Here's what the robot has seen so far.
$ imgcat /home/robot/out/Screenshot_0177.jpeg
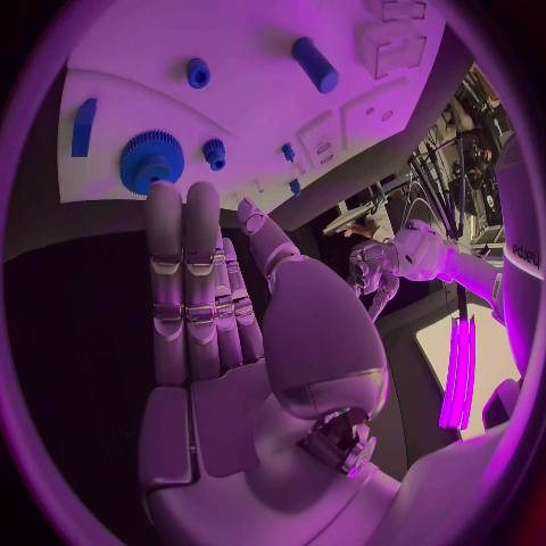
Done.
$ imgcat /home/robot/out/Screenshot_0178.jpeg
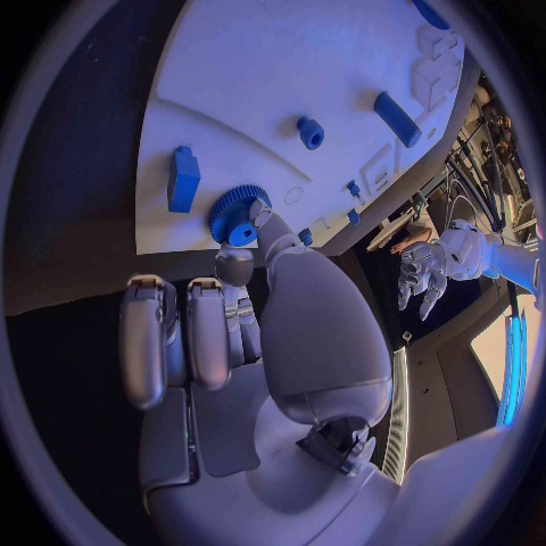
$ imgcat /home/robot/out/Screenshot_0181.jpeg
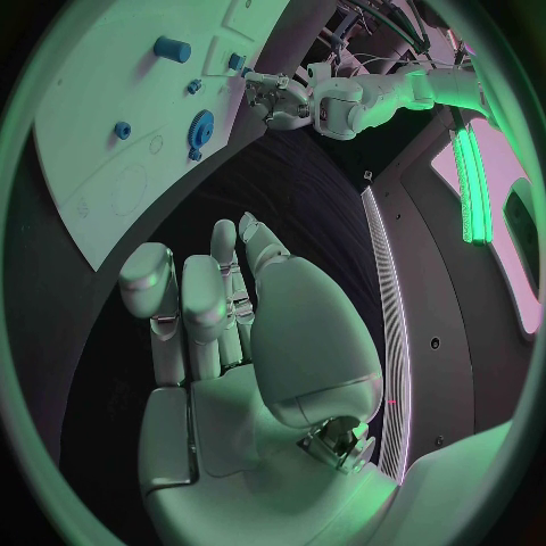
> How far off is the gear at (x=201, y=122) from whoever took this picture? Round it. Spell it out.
nineteen centimetres
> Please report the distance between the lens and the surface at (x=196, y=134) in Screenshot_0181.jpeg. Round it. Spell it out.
twenty centimetres
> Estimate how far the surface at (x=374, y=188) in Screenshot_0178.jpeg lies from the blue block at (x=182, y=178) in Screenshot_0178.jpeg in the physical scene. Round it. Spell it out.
twenty-eight centimetres
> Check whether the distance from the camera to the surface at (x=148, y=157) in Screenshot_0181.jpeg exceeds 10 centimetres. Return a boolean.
true
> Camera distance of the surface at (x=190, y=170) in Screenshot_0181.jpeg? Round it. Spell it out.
twenty-eight centimetres
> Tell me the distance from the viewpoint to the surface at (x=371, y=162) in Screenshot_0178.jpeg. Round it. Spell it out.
fifteen centimetres
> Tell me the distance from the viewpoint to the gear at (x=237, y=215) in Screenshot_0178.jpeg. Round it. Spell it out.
twelve centimetres
